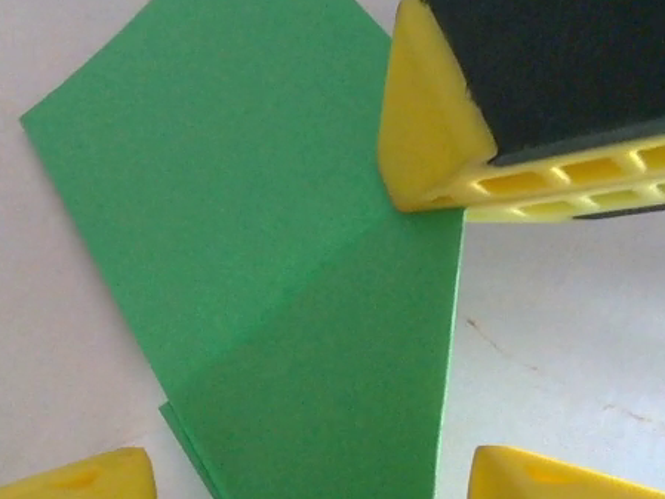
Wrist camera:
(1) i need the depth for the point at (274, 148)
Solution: 152 mm from the camera.
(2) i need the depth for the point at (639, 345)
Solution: 192 mm from the camera.
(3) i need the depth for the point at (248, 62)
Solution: 161 mm from the camera.
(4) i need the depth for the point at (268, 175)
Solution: 151 mm from the camera.
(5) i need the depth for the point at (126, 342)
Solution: 159 mm from the camera.
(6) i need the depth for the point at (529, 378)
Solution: 179 mm from the camera.
